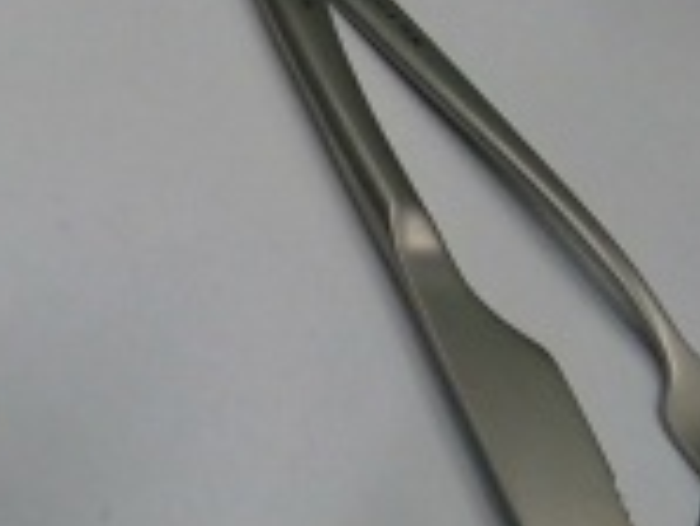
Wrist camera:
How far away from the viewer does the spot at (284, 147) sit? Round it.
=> ~9 inches
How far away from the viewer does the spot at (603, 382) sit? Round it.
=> ~8 inches
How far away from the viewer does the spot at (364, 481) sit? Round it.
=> ~7 inches
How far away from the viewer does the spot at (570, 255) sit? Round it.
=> ~9 inches
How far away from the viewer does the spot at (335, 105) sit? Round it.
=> ~9 inches
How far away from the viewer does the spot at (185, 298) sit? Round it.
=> ~7 inches
